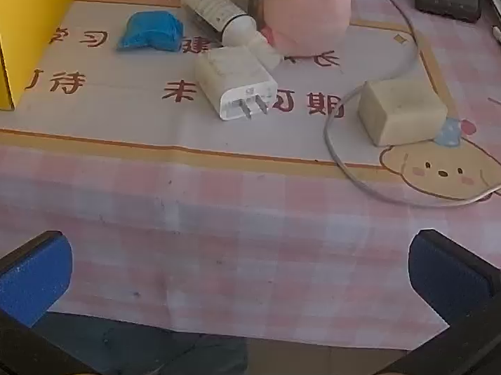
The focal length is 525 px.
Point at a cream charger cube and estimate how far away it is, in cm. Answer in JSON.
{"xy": [401, 112], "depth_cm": 34.2}
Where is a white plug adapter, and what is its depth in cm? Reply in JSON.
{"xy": [236, 84], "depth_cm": 35.3}
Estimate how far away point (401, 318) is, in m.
0.372
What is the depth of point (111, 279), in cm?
36.6
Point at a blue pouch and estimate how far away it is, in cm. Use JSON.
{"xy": [149, 31], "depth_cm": 41.3}
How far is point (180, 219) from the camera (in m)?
0.313
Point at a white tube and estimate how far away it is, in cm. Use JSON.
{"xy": [218, 10], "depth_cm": 42.1}
